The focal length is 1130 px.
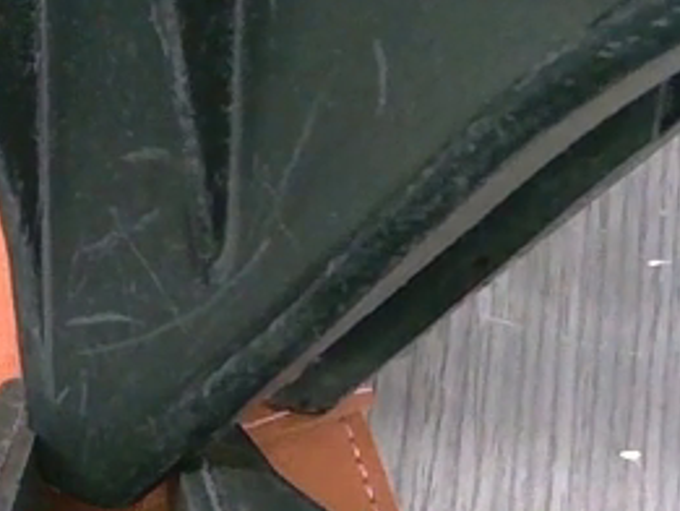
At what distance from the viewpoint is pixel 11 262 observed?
0.11 meters

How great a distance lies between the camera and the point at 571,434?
0.19 m

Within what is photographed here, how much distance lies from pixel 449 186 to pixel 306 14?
1.9 cm

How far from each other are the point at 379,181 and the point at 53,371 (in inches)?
1.67

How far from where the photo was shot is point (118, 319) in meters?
0.11

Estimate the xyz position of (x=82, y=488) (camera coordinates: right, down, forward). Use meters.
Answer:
(-0.027, 0.024, 0.115)

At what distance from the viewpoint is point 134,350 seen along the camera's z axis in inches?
4.19

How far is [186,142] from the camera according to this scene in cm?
9.3

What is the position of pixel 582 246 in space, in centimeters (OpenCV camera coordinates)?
(4.0, -0.1, 20.6)

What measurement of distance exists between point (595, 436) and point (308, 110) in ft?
0.39

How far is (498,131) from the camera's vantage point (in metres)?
0.08

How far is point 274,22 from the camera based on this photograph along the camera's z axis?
0.301ft

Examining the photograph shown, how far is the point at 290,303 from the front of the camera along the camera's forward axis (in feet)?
0.31

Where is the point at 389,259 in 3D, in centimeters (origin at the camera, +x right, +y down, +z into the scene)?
(0.3, 0.0, 8.9)

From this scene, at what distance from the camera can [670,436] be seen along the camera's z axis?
199 millimetres

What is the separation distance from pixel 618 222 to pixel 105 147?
4.98 inches
